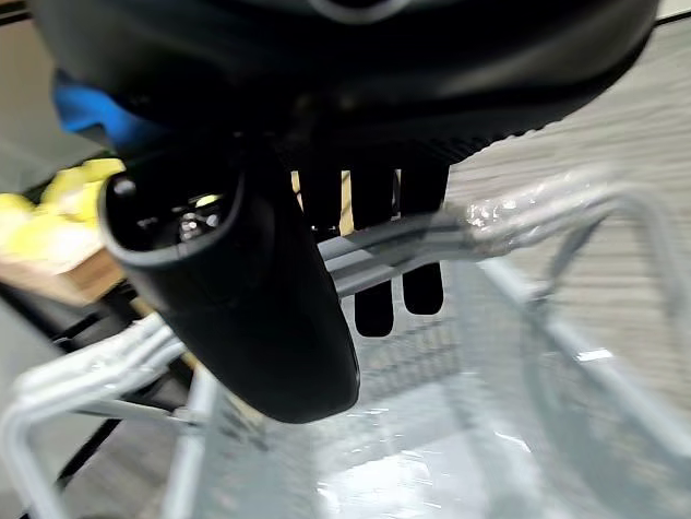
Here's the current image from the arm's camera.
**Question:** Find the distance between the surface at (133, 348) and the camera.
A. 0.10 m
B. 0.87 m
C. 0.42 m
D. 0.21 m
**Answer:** A

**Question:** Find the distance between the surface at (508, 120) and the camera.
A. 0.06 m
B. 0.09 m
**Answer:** A

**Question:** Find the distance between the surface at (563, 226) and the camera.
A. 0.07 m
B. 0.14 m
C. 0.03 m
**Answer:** B

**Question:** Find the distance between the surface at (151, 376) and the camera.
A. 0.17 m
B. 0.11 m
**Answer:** B

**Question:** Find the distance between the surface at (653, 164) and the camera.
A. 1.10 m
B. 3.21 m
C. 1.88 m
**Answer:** A

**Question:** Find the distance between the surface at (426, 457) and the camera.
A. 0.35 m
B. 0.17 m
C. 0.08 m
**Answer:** A

